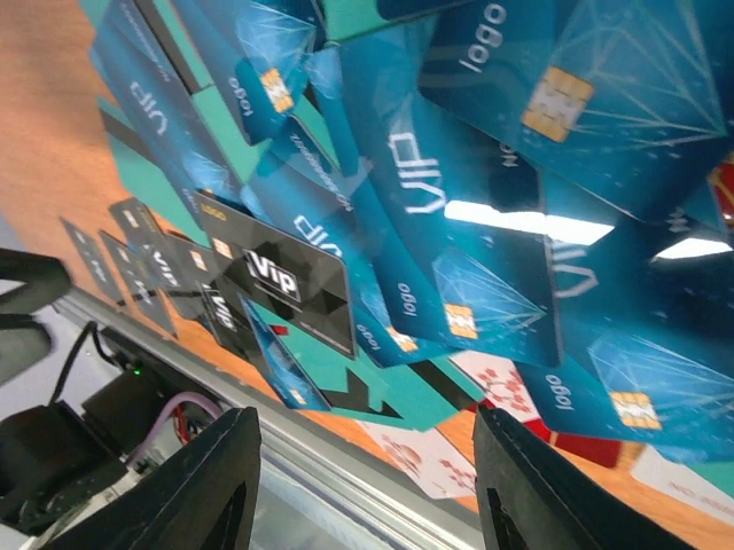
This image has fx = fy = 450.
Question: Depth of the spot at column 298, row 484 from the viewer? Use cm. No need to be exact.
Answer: 35

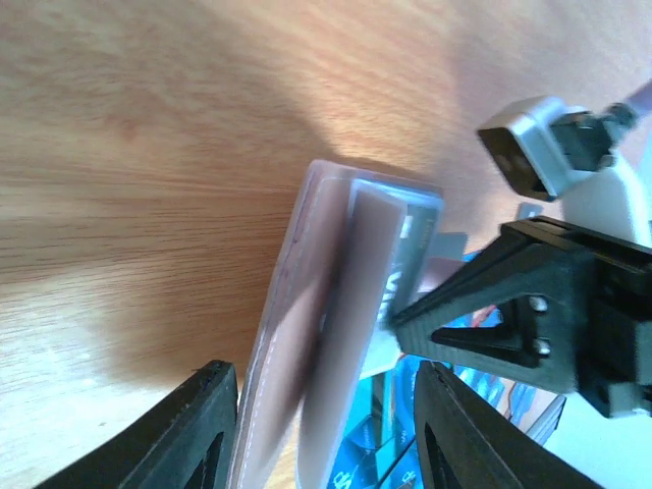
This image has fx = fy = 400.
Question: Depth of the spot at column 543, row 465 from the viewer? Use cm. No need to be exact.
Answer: 5

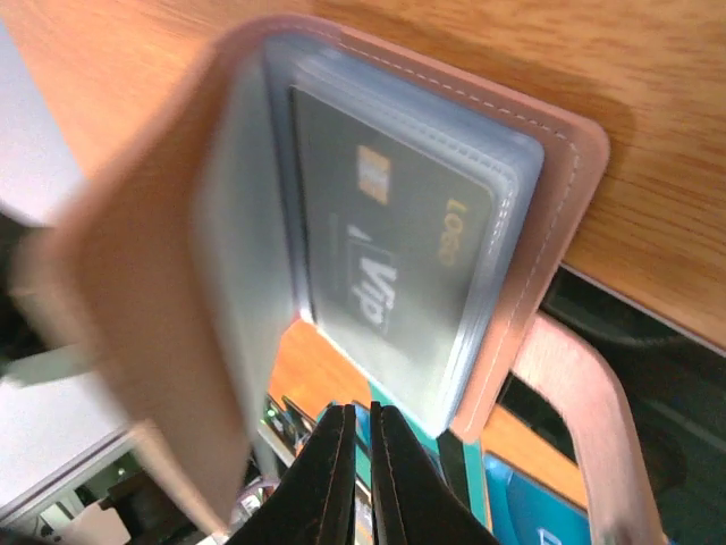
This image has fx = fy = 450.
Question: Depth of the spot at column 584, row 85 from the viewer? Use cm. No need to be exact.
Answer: 6

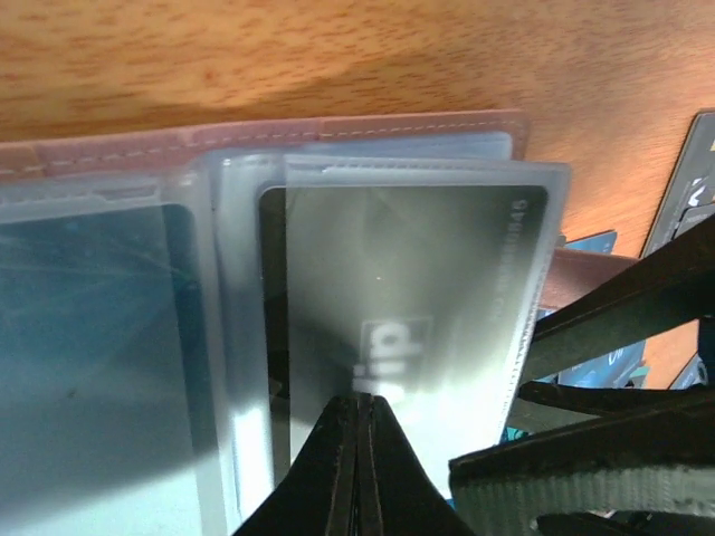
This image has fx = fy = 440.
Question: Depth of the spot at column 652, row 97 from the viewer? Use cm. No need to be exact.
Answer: 14

